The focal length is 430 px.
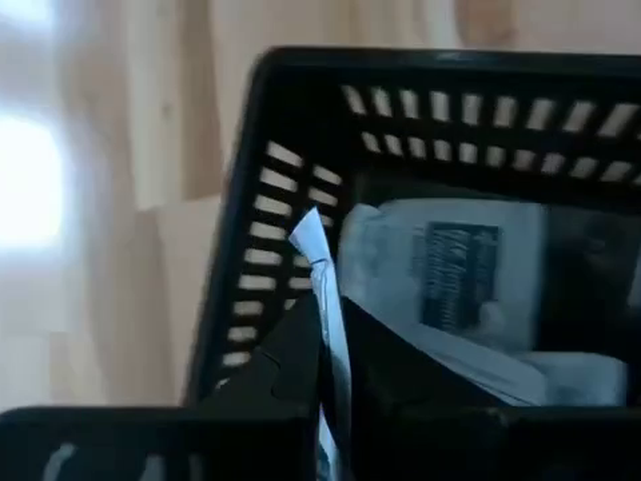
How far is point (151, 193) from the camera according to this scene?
175 millimetres

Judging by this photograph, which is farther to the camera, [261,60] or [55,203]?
[55,203]

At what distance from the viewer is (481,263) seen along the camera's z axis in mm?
131

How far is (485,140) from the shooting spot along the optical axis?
11.3 centimetres

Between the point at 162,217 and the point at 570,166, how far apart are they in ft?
0.46

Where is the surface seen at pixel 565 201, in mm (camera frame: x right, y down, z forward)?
(68, -11, 126)

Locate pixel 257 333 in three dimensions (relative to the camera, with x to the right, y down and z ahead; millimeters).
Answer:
(-18, 26, 120)

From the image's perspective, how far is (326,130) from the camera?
121 mm

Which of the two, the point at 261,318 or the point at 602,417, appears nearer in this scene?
the point at 602,417

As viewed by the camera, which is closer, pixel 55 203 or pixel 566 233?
pixel 566 233

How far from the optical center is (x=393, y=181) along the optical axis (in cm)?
14.1

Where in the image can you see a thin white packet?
[321, 287]

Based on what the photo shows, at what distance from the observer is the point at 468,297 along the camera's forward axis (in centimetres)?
13.1

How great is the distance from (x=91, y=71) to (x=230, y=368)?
15.8 cm

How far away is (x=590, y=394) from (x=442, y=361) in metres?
0.04

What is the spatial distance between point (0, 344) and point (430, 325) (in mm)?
202

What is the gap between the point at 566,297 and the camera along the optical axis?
125mm

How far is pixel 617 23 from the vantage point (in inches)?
5.00
